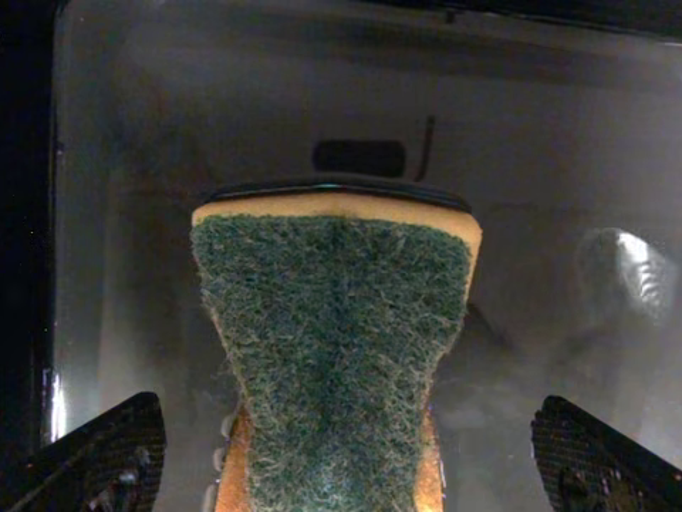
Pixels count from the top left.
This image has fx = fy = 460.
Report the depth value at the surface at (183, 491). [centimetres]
11.8 cm
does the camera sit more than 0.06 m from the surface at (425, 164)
yes
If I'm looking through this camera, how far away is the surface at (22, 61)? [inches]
3.7 in
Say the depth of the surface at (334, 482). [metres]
0.085 m
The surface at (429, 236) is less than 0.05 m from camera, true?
no
